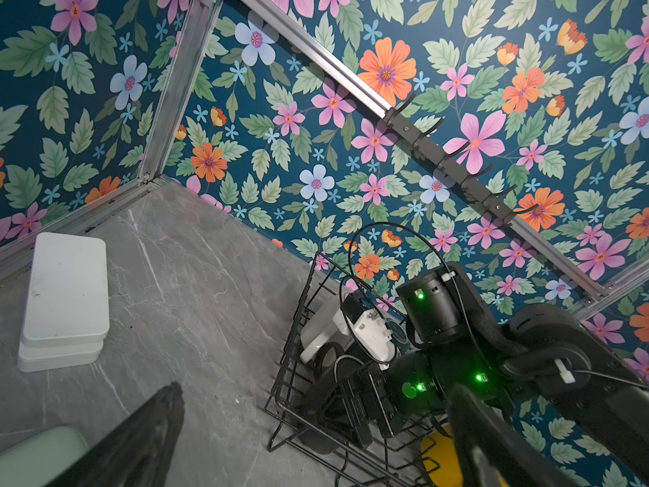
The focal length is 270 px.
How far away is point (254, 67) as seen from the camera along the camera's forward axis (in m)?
0.57

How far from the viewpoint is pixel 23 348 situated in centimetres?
25.1

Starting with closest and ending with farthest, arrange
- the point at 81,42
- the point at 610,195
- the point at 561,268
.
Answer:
the point at 81,42 → the point at 610,195 → the point at 561,268

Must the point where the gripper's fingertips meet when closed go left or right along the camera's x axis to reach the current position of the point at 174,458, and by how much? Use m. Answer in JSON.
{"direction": "left", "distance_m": 0.159}

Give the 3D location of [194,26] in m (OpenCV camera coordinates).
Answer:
(-0.253, -0.391, 0.521)

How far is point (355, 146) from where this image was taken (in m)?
0.65

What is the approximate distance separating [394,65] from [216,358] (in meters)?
0.61

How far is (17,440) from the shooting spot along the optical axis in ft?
0.75

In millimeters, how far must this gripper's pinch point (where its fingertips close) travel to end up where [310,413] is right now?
303

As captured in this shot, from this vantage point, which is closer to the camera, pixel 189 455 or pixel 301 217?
pixel 189 455

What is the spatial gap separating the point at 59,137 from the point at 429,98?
0.66 meters

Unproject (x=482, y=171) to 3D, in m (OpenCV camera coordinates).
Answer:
(0.369, -0.156, 0.651)

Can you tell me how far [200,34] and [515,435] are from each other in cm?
69.9

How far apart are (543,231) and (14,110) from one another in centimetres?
103.7

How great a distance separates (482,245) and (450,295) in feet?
1.92

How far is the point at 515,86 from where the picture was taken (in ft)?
1.91

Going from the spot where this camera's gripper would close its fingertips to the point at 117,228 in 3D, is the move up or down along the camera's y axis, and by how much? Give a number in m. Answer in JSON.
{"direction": "up", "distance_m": 0.075}

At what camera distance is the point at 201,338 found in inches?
15.83

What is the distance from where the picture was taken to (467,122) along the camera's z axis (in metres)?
0.62

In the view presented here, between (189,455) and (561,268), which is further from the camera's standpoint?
(561,268)

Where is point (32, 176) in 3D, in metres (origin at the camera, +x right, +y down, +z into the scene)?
(-0.407, -0.088, 0.365)

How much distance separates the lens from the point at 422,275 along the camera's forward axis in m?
0.28

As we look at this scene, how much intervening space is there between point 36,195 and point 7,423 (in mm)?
302

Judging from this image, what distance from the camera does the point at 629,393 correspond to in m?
0.20

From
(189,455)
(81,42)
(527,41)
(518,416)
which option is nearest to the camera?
(189,455)

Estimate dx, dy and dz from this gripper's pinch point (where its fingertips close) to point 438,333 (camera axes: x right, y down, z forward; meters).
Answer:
(0.114, 0.030, 0.174)

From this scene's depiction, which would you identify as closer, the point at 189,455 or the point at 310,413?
the point at 189,455
